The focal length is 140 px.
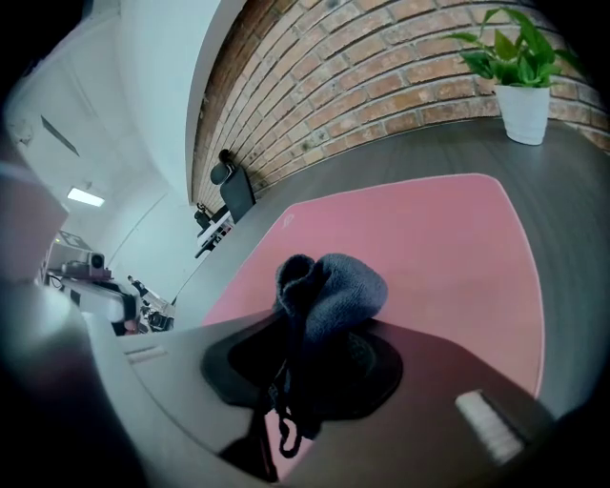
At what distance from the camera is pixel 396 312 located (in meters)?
0.093

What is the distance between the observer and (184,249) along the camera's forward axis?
3.164 m

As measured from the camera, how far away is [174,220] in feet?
9.608

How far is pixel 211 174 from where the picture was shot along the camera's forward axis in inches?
37.52

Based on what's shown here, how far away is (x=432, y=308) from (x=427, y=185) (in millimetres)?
160

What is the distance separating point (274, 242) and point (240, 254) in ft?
0.443

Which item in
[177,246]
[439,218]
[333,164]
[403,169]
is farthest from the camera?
[177,246]

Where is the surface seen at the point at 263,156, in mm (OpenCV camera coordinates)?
(-240, -457, 734)

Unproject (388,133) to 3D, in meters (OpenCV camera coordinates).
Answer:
(0.258, -0.326, 0.358)

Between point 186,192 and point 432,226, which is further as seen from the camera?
point 186,192

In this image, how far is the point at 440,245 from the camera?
10.1 centimetres

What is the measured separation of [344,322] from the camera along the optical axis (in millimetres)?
70

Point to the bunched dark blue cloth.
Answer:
(331,289)

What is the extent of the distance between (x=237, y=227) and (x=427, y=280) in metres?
0.643

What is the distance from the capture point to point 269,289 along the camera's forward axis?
19.7 centimetres

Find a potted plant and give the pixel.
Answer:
[521, 85]

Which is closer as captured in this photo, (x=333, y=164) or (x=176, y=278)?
(x=333, y=164)

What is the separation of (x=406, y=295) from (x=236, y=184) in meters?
1.025

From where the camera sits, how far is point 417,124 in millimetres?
284
